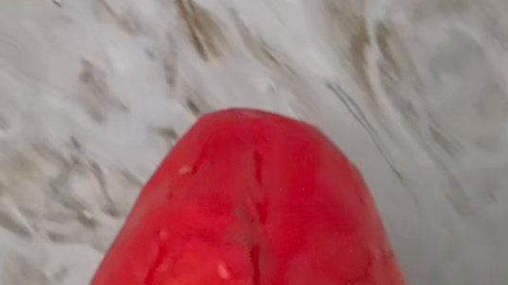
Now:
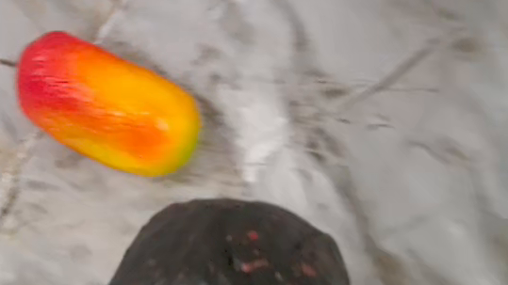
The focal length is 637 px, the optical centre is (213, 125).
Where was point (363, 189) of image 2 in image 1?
out of view
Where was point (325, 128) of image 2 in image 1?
out of view
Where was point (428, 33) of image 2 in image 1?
out of view
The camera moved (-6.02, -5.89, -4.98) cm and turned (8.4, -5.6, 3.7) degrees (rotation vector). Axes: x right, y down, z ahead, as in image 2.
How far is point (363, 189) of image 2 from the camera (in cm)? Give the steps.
Match in image 1: out of view, so can't triangulate
Depth ≈ 28.9 cm
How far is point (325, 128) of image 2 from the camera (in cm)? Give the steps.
Match in image 1: out of view, so can't triangulate
Depth ≈ 29.7 cm
